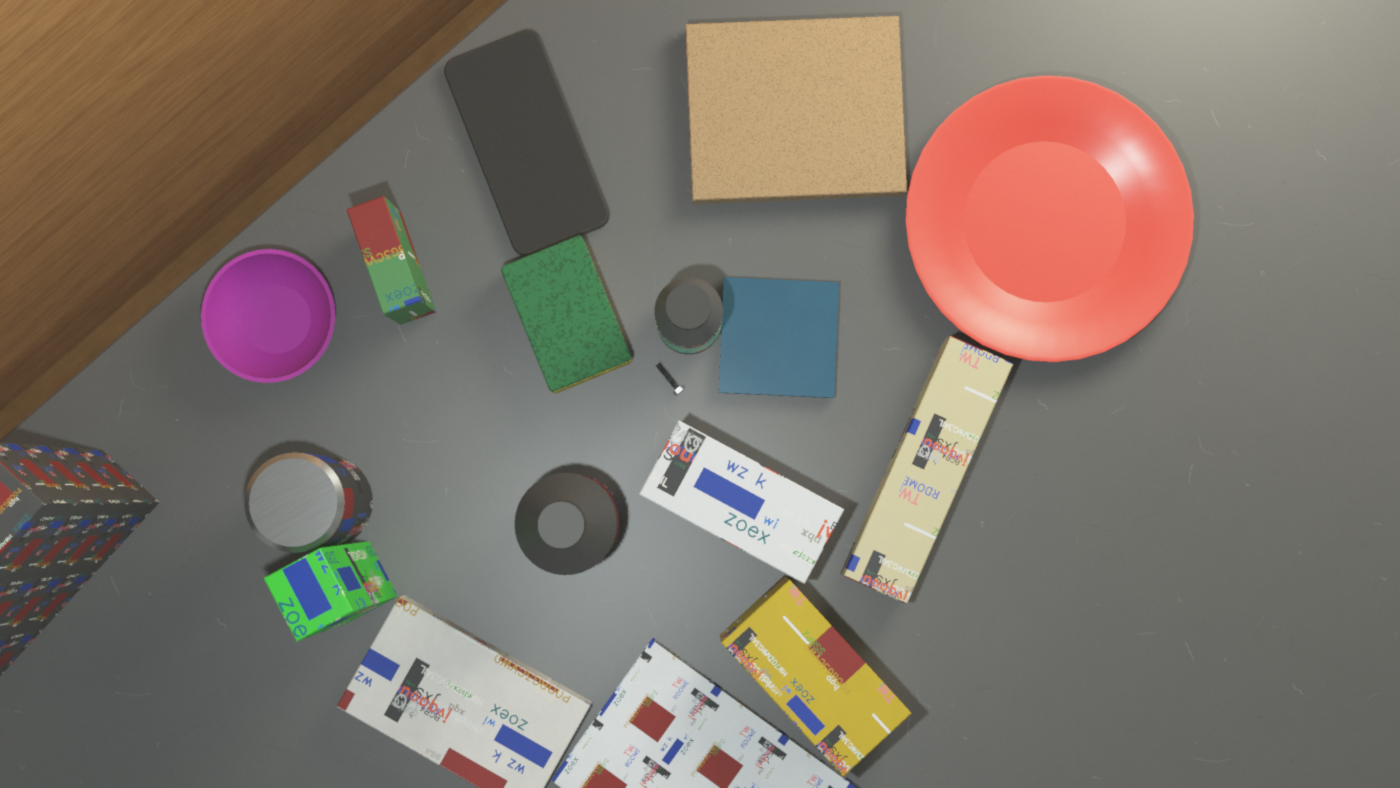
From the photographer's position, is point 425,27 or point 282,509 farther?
point 425,27

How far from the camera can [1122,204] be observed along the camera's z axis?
1.413 metres

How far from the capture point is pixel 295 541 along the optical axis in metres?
1.281

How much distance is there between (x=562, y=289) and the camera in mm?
1381

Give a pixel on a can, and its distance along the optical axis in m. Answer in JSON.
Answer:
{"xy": [307, 502], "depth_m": 1.282}

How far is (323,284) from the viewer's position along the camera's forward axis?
4.527 feet

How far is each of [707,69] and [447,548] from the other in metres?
0.392

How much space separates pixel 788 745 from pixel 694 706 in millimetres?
71

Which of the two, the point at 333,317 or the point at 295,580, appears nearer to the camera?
the point at 295,580

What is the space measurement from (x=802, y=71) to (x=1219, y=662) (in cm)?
51.9

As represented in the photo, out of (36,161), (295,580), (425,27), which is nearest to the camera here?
(295,580)

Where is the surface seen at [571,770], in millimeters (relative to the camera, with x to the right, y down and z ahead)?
(-90, 264, 1365)

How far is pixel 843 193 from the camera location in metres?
1.396

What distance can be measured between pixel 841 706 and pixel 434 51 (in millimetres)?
1053

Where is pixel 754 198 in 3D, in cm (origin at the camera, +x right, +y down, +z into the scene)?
(3.9, -14.0, 139.9)

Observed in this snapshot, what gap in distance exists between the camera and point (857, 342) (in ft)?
4.629

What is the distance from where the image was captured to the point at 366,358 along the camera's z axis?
4.624 ft

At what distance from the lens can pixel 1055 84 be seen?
1.400 metres
